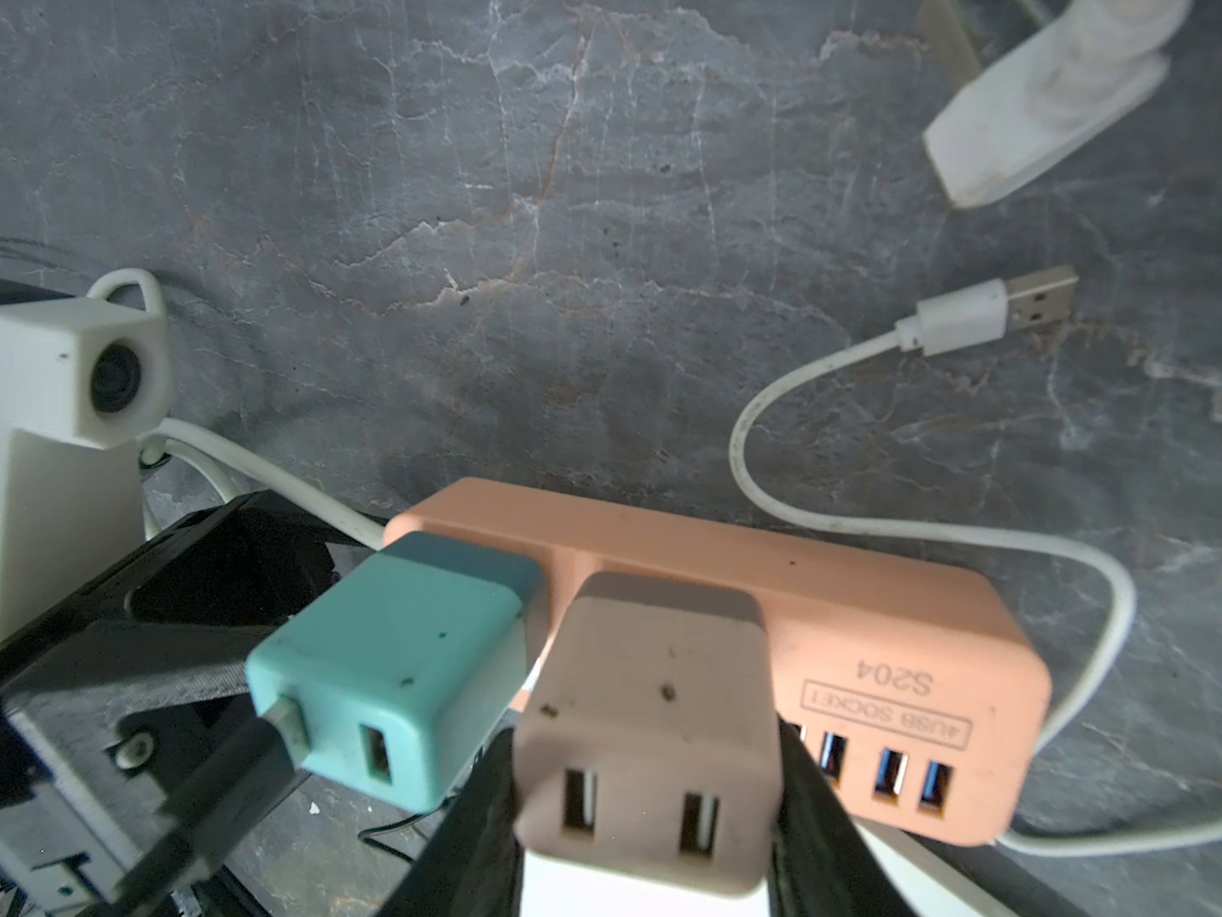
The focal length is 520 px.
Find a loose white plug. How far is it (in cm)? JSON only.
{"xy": [1035, 127], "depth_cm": 7.9}
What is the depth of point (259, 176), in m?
0.210
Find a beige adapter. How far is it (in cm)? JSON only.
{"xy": [646, 702], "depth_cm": 8.0}
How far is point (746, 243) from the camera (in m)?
0.137
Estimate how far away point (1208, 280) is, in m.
0.102
